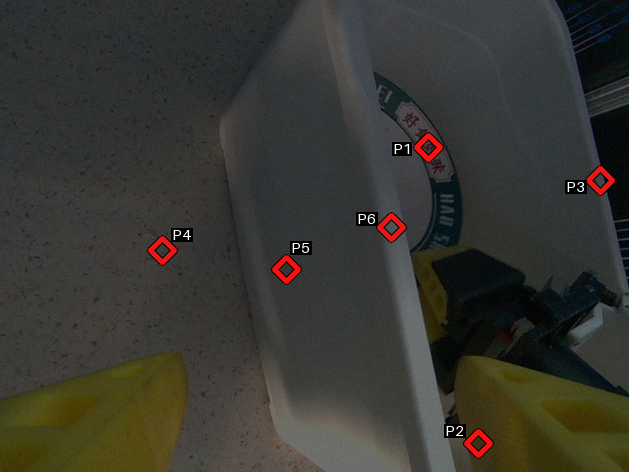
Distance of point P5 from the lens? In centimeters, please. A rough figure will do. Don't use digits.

Twenty-three centimetres

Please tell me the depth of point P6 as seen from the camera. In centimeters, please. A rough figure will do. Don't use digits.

Fourteen centimetres

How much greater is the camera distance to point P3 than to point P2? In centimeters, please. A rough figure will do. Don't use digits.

Nineteen centimetres

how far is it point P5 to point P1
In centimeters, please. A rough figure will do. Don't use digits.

Eighteen centimetres

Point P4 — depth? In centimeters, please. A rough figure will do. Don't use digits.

Twenty-seven centimetres

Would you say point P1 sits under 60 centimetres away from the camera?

Yes

